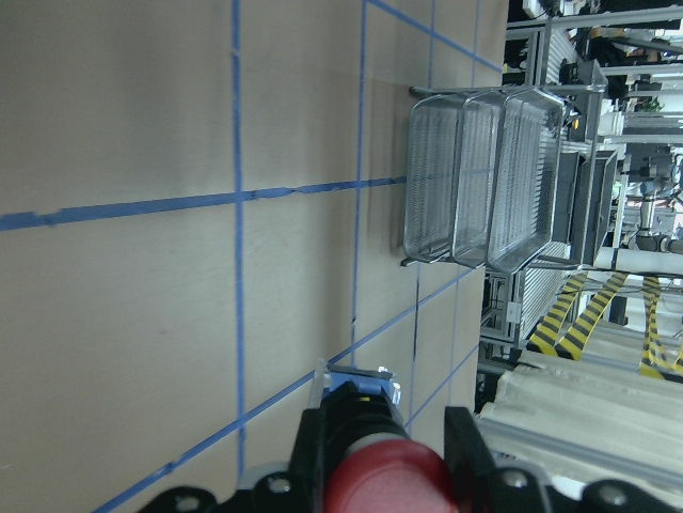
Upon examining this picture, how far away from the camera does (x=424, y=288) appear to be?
41.55 inches

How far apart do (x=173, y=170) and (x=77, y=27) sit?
0.149 meters

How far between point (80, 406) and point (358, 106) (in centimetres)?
55.0

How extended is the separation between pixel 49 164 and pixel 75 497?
0.963 feet

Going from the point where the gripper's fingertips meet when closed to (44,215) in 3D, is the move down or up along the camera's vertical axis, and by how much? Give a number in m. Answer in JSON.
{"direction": "up", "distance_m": 0.091}

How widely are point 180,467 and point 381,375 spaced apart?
43.9 centimetres

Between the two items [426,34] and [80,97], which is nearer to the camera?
[80,97]

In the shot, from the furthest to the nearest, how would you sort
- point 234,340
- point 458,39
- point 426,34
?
point 458,39
point 426,34
point 234,340

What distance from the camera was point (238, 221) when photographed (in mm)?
586

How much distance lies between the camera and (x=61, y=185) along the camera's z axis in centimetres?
38.9

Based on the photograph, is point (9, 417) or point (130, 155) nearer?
point (9, 417)

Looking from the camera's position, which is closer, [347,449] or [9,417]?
[347,449]

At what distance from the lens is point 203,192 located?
530 mm

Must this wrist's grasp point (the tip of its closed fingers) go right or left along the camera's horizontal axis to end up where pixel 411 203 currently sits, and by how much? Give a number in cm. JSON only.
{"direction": "right", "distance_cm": 11.0}

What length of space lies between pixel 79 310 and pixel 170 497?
1.217ft

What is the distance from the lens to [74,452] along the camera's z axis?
438 millimetres

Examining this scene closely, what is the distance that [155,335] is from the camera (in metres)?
0.504

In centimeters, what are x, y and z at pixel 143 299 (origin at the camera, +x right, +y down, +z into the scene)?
(-19.7, 4.0, 48.6)

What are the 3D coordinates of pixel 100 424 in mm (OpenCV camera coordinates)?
(-227, 155, 460)

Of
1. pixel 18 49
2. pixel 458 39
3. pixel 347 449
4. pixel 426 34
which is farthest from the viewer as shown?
pixel 458 39

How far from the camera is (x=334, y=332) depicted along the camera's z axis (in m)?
0.792

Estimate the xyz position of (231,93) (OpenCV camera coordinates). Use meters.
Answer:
(-0.124, -0.181, 0.543)

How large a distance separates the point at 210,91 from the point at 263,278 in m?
0.236

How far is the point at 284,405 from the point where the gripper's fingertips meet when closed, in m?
0.576

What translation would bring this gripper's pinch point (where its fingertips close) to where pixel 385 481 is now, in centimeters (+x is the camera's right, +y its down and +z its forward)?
(-0.2, 0.0, -3.2)

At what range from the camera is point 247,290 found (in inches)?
24.27

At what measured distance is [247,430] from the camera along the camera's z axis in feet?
2.113
